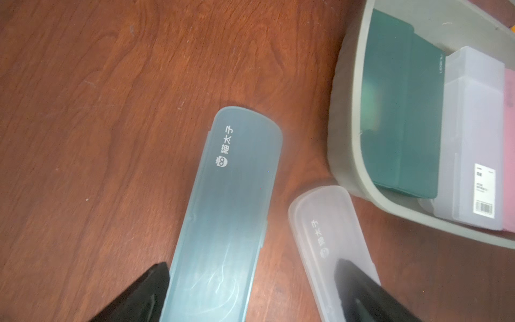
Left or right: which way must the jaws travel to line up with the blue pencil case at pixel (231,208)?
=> left
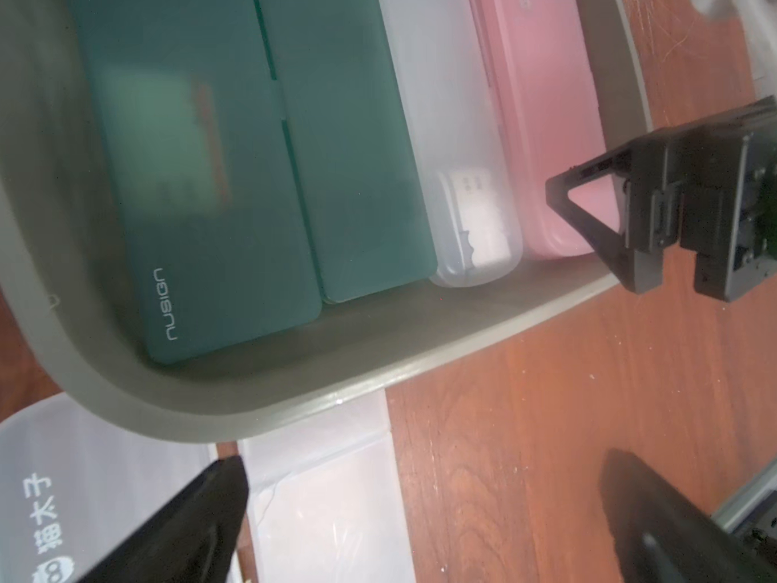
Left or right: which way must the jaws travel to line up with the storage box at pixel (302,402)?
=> left
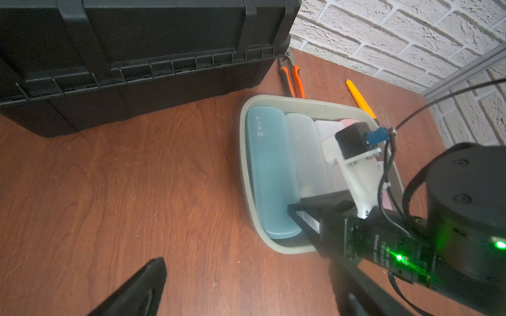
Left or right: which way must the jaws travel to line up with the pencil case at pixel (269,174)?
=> right
